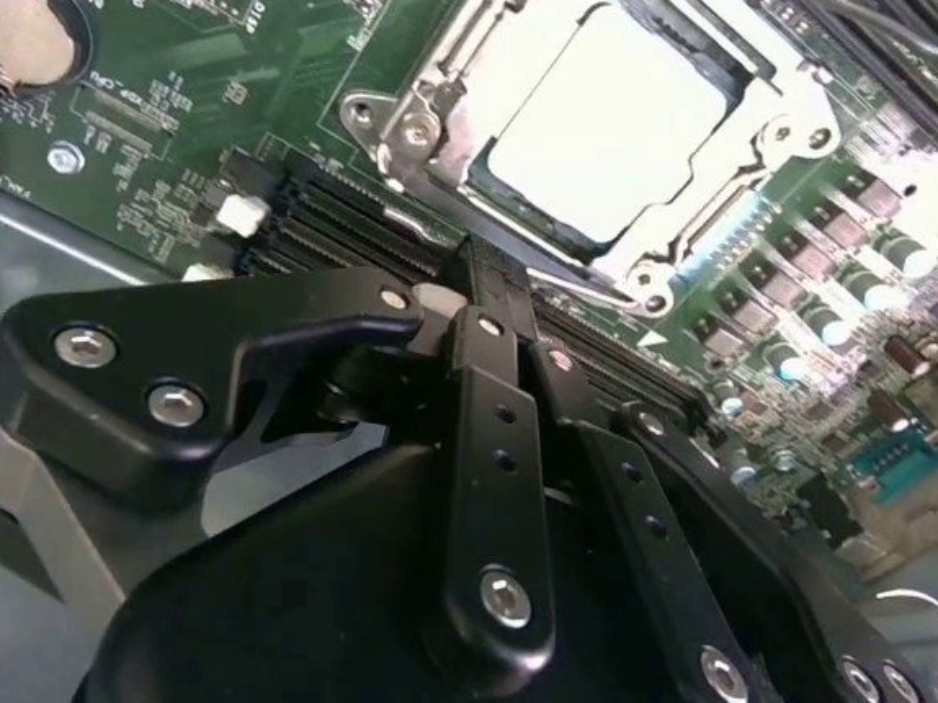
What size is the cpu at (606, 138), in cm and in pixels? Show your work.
True size ≈ 4.5 cm
Edges: (549, 216), (675, 47)
Size in the image = √((675 − 549)² + (216 − 47)²) = 211 px
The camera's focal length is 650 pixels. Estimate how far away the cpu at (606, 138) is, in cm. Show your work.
Depth = focal length × true size / size in the image = 650 × 4.5 / 211 = 13.9 cm
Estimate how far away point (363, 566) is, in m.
0.07
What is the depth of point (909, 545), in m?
0.20
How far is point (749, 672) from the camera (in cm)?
6.9
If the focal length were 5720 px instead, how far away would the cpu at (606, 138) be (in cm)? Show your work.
Depth = focal length × true size / size in the image = 5720 × 4.5 / 211 = 122.0 cm
